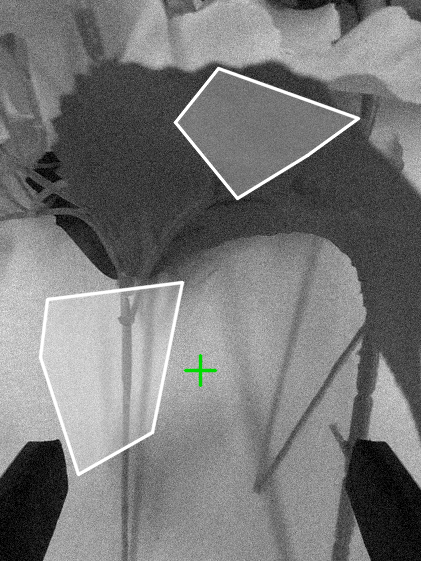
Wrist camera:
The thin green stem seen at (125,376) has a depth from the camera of 13.9 cm.
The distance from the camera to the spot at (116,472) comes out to 14.6 cm.
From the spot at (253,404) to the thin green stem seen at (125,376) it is 5.7 cm.
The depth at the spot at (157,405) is 14.7 cm.
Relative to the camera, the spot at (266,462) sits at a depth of 15.4 cm.
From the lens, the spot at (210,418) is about 15.0 cm away.
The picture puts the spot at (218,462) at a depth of 15.1 cm.
